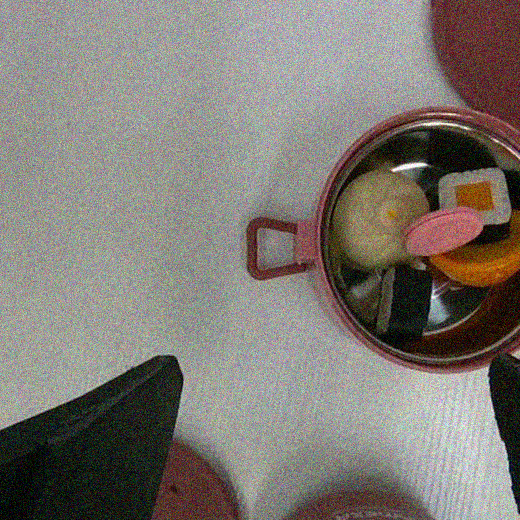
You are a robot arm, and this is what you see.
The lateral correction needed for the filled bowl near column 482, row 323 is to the right.
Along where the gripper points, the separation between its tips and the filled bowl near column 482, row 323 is 0.120 m.
